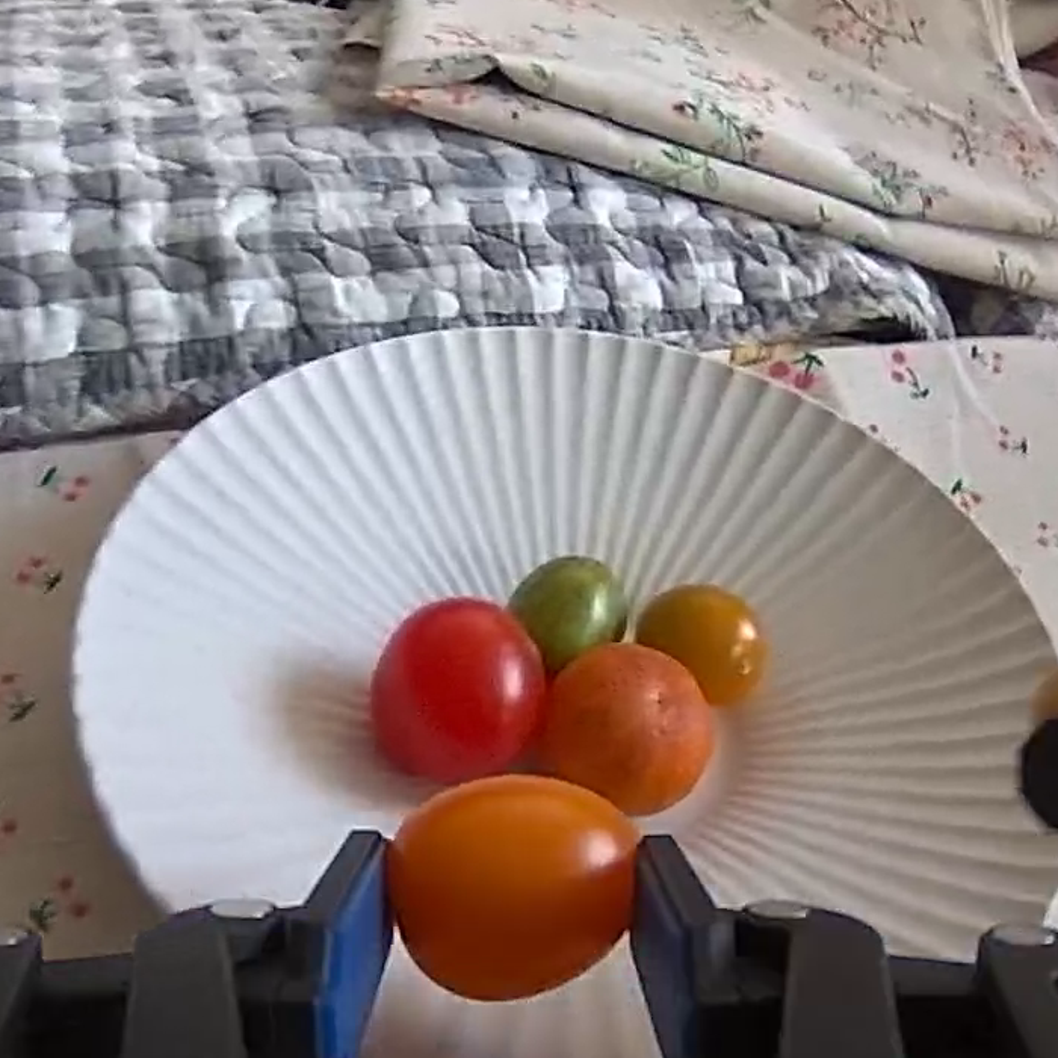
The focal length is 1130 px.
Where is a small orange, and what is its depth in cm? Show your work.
Position in the image: (627, 729)
Opposite edges: (550, 689), (709, 765)
Apparent size = sqrt((709 - 550)**2 + (765 - 689)**2) = 176 px
Actual size ~ 3.7 cm
Depth = focal length * actual size / apparent size = 1130 * 3.7 / 176 = 23.8 cm
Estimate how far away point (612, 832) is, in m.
0.144
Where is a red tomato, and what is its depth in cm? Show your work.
Position in the image: (457, 686)
Opposite edges: (369, 692), (547, 692)
Apparent size = 547 - 369 = 178 px
Actual size ~ 3.6 cm
Depth = focal length * actual size / apparent size = 1130 * 3.6 / 178 = 22.9 cm
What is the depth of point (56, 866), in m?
0.217
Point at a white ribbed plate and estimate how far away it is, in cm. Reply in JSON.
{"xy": [892, 668], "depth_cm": 25.8}
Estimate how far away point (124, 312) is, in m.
0.309
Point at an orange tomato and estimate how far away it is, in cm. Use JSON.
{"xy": [517, 883], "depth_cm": 13.8}
